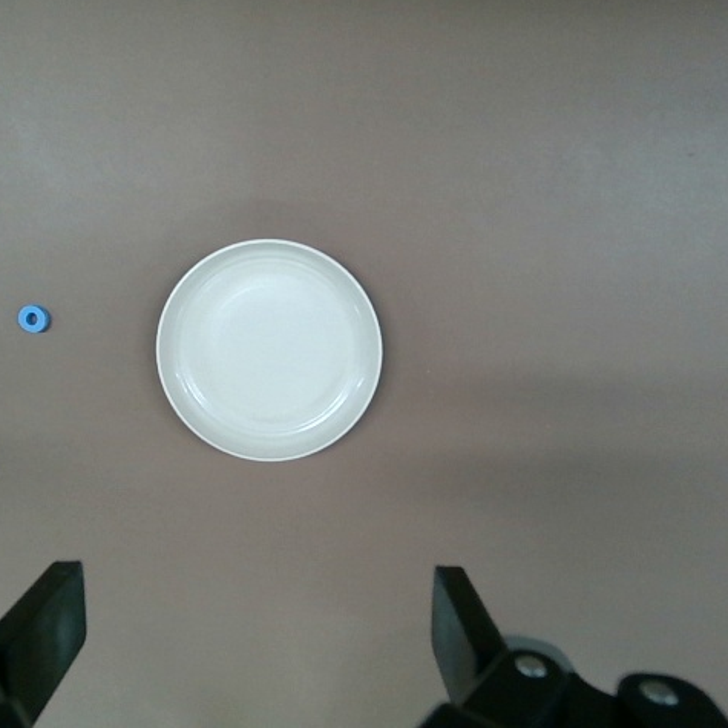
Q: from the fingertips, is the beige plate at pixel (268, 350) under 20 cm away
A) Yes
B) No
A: B
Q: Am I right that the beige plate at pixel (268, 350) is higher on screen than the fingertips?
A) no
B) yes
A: B
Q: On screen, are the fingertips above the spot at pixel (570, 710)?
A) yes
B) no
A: A
